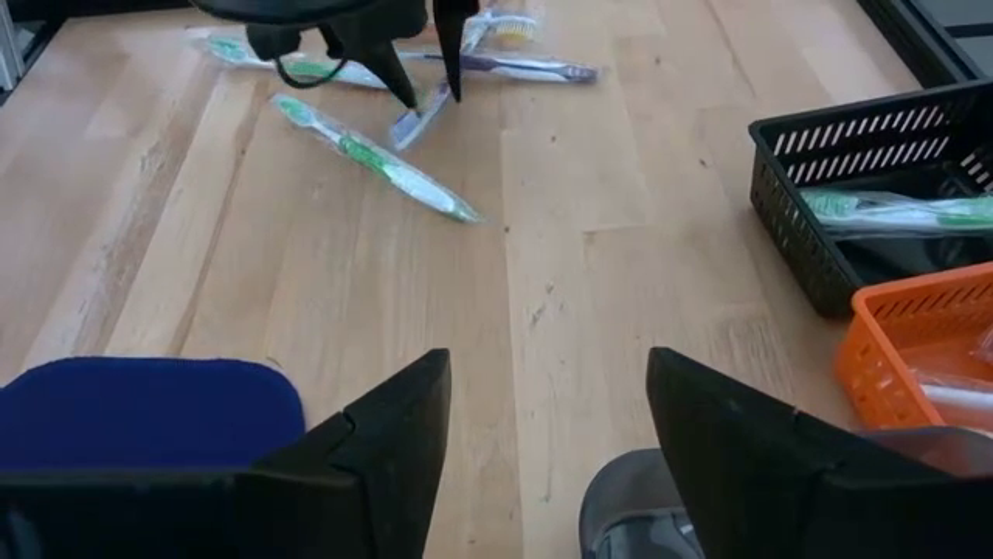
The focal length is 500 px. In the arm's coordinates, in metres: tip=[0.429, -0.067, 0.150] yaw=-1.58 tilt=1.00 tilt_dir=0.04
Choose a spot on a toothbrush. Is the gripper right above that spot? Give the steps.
Toothbrush: pixel (346, 140)
Going straight down, the gripper lands at: (549, 515)
Error right in the picture: about -0.129 m
Error up in the picture: about 0.244 m
Picture right, in the arm's axes = (cos(yaw), sin(yaw)) = (cos(-1.58), sin(-1.58)) = (-0.009, -1.000)
Picture up, in the arm's axes = (-sin(yaw), cos(yaw)) = (1.000, -0.009)
Move = error right * picture right + error up * picture up = -0.129 * (-0.009, -1.000) + 0.244 * (1.000, -0.009) = (0.245, 0.127) m
Target = tip + move = (0.429, -0.067) + (0.245, 0.127) = (0.674, 0.060) m
Length of the move = sqrt(0.245^2 + 0.127^2) = 0.276 m
Lined up (within 0.02 m)? 0.276 >= 0.02, so no
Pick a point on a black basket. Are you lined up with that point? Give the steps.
Black basket: pixel (905, 145)
Going straight down, the gripper lands at: (549, 515)
Error right in the picture: about 0.221 m
Error up in the picture: about 0.189 m
Picture right, in the arm's axes = (cos(yaw), sin(yaw)) = (cos(-1.58), sin(-1.58)) = (-0.009, -1.000)
Picture up, in the arm's axes = (-sin(yaw), cos(yaw)) = (1.000, -0.009)
Move = error right * picture right + error up * picture up = 0.221 * (-0.009, -1.000) + 0.189 * (1.000, -0.009) = (0.187, -0.223) m
Target = tip + move = (0.429, -0.067) + (0.187, -0.223) = (0.616, -0.290) m
Length of the move = sqrt(0.187^2 + (-0.223)^2) = 0.291 m
Lined up (within 0.02 m)? 0.291 >= 0.02, so no
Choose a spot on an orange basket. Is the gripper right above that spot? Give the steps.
Orange basket: pixel (922, 320)
Going straight down, the gripper lands at: (549, 515)
Error right in the picture: about 0.175 m
Error up in the picture: about 0.073 m
Picture right, in the arm's axes = (cos(yaw), sin(yaw)) = (cos(-1.58), sin(-1.58)) = (-0.009, -1.000)
Picture up, in the arm's axes = (-sin(yaw), cos(yaw)) = (1.000, -0.009)
Move = error right * picture right + error up * picture up = 0.175 * (-0.009, -1.000) + 0.073 * (1.000, -0.009) = (0.071, -0.176) m
Target = tip + move = (0.429, -0.067) + (0.071, -0.176) = (0.500, -0.243) m
Length of the move = sqrt(0.071^2 + (-0.176)^2) = 0.190 m
Lined up (within 0.02 m)? 0.190 >= 0.02, so no
